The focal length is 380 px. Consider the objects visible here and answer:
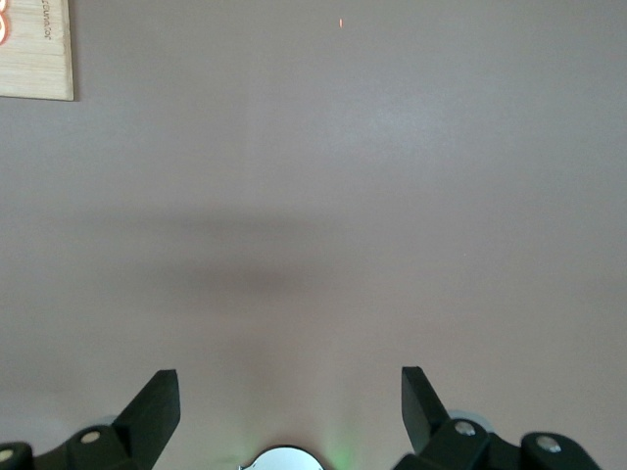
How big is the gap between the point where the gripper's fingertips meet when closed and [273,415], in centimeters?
60.6

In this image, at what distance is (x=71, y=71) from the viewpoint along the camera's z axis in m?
0.589

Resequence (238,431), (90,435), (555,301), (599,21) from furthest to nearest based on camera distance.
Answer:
(238,431)
(555,301)
(599,21)
(90,435)

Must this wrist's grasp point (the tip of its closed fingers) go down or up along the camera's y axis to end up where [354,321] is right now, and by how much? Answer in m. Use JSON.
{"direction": "down", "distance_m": 0.088}

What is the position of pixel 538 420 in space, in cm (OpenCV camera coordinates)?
(40.4, 33.5, 68.3)

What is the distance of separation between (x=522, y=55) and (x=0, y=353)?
102.9 cm

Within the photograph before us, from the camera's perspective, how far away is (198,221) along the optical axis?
2.082 ft

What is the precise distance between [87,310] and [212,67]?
0.475 metres

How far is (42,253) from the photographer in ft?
2.144

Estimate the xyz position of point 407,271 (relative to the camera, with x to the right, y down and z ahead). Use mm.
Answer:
(153, 59, 639)

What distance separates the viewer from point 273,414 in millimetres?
700

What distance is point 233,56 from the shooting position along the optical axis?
1.910 ft

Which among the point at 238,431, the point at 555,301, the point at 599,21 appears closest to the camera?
the point at 599,21

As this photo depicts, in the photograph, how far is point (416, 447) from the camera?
0.130m

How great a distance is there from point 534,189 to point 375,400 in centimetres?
45.4

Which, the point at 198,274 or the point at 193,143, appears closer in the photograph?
the point at 193,143

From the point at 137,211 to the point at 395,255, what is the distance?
43.8 cm

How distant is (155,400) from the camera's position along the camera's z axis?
128 millimetres

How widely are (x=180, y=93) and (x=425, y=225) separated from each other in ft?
1.464

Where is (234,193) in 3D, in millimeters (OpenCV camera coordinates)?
(-134, -71, 623)

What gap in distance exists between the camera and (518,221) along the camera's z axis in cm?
61.6

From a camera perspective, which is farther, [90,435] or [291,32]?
[291,32]

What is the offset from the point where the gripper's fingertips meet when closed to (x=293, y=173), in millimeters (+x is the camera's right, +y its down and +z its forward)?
(-26, -161, 450)

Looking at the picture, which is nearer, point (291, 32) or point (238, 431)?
point (291, 32)

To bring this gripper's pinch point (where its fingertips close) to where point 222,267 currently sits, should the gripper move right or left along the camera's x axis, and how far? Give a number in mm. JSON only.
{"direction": "left", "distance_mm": 148}

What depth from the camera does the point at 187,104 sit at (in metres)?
0.599

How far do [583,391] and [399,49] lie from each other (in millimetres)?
667
